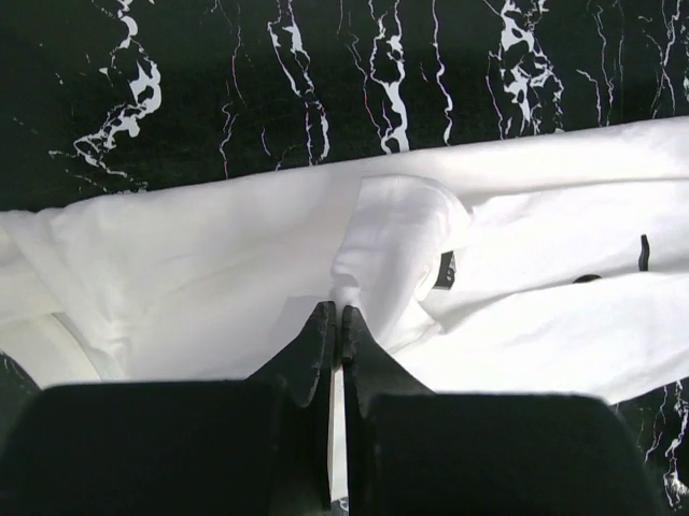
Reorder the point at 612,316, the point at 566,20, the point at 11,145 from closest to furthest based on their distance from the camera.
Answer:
the point at 11,145 < the point at 566,20 < the point at 612,316

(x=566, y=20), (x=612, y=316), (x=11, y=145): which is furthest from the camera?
(x=612, y=316)

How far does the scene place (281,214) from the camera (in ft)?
0.870

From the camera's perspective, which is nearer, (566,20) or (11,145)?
(11,145)

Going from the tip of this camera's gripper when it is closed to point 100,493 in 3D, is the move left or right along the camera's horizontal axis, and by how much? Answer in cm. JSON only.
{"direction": "left", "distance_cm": 1.6}

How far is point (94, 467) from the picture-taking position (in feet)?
0.102

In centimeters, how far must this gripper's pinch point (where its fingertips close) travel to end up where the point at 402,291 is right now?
5.1

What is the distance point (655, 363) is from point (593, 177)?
193 mm

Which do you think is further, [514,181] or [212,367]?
[514,181]

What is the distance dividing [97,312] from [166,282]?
41 mm

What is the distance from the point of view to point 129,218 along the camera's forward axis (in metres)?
0.239

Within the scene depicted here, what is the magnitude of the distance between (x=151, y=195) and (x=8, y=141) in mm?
73

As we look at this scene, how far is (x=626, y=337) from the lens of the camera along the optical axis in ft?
1.199

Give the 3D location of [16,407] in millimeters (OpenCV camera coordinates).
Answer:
(-190, 84, 240)

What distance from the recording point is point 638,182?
13.52 inches

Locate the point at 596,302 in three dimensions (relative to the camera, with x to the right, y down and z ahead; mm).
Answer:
(208, 34, 345)

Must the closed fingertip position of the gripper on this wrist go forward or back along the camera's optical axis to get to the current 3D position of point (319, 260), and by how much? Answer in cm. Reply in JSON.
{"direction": "forward", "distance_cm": 12.6}

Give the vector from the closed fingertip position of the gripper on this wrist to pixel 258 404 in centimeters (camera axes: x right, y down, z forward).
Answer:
(-0.6, -0.7, -11.4)

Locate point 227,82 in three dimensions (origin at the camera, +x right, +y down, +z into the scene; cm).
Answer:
(-6.9, -10.5, 24.4)

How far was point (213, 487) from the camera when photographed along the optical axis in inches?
1.19

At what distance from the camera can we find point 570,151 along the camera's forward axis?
31.8cm

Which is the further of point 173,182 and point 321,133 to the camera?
point 321,133

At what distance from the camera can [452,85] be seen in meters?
0.285

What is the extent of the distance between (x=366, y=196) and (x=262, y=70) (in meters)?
0.113

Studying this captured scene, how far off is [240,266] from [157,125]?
94 mm

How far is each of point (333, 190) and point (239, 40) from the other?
4.07 inches

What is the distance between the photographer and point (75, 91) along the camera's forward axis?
224 mm
